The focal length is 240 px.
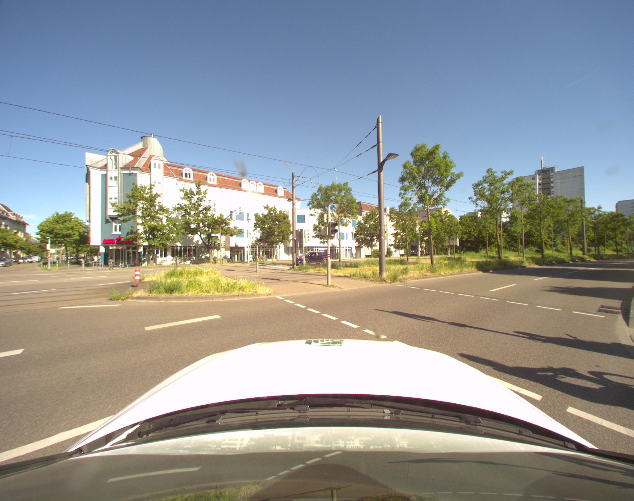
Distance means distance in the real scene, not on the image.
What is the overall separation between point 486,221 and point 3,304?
5049 cm

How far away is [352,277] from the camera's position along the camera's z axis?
43.1 feet

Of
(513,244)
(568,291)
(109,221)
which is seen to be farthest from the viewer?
(513,244)

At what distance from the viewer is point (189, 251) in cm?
4101

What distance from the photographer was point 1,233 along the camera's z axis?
5818 centimetres

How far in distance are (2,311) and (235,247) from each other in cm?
4263

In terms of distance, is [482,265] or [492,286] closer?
[492,286]

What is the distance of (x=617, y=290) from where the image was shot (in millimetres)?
9345

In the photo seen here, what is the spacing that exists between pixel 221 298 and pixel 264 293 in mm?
1449

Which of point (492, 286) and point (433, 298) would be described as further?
point (492, 286)

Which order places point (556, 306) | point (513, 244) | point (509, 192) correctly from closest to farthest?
1. point (556, 306)
2. point (509, 192)
3. point (513, 244)

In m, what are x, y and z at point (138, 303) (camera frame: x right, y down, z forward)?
(-5.45, 1.59, 7.05)

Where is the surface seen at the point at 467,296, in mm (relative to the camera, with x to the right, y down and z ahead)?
(4954, 1586, 8060)

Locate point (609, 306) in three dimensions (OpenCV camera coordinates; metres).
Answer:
(8.04, 1.59, 6.62)

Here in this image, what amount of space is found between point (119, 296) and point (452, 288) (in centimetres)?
1197

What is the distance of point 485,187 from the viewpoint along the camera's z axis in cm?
1973

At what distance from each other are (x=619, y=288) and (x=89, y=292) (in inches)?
849

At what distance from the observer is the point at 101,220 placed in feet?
110

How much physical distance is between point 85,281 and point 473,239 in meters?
74.9

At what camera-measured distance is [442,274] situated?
44.9 ft

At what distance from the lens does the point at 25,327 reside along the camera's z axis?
16.0 ft

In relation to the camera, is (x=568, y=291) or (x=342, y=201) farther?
(x=342, y=201)

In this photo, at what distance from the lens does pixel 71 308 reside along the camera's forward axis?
650 centimetres
